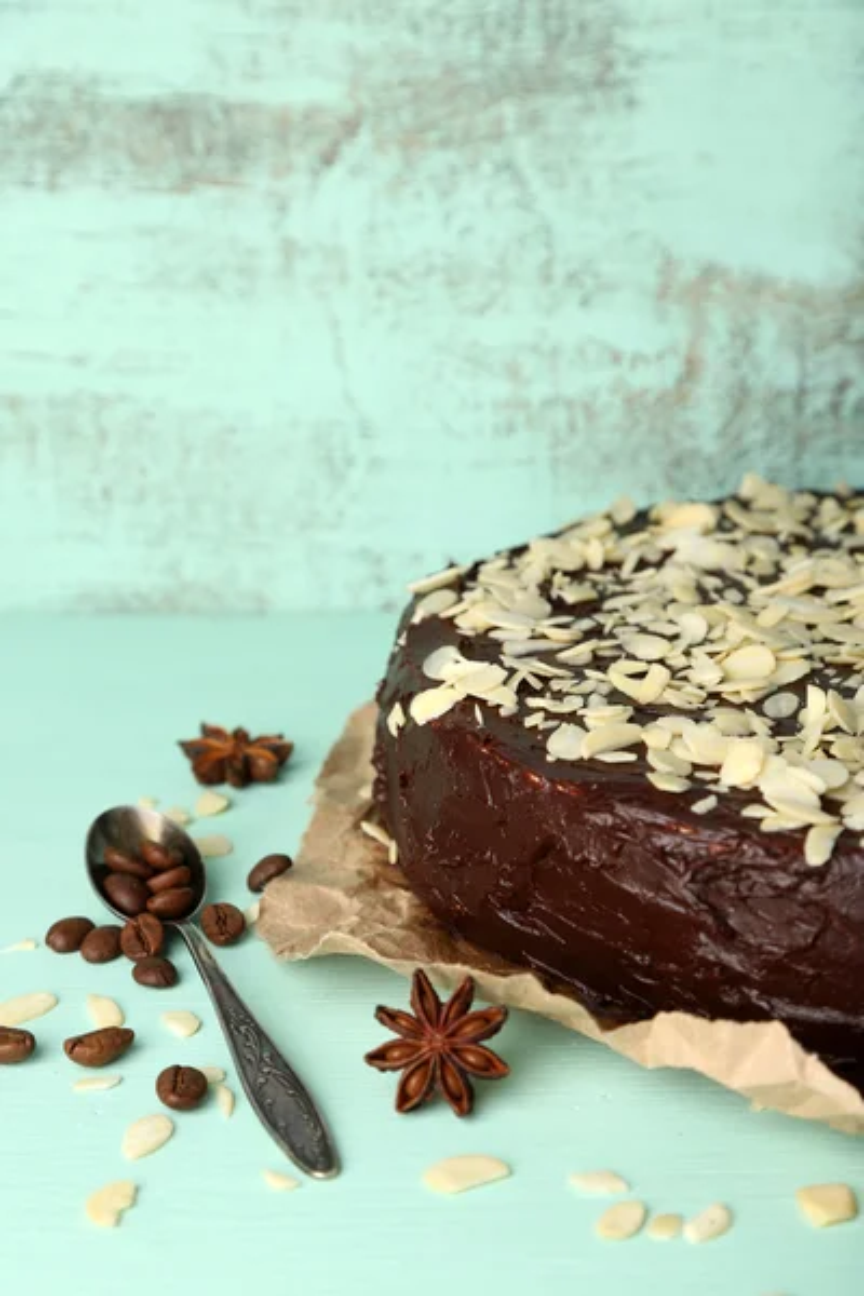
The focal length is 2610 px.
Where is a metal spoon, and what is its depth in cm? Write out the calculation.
Location: (230, 1005)
Endpoints: (117, 806), (325, 1178)
Apparent span = sqrt((325 - 117)^2 + (1178 - 806)^2) = 426 px
Real span ≈ 8.3 cm
Depth = focal length * real span / apparent span = 2610 * 8.3 / 426 = 50.9 cm
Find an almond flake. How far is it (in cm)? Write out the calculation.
Location: (465, 1173)
Endpoints: (424, 1180), (508, 1167)
Apparent span = sqrt((508 - 424)^2 + (1180 - 1167)^2) = 85 px
Real span ≈ 1.6 cm
Depth = focal length * real span / apparent span = 2610 * 1.6 / 85 = 49.1 cm
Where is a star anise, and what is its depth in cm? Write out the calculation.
Location: (439, 1046)
Endpoints: (396, 1109), (474, 986)
Apparent span = sqrt((474 - 396)^2 + (1109 - 986)^2) = 146 px
Real span ≈ 2.8 cm
Depth = focal length * real span / apparent span = 2610 * 2.8 / 146 = 50.1 cm
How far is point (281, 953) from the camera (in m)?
0.547
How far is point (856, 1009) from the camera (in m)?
0.486
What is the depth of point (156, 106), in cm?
70.0
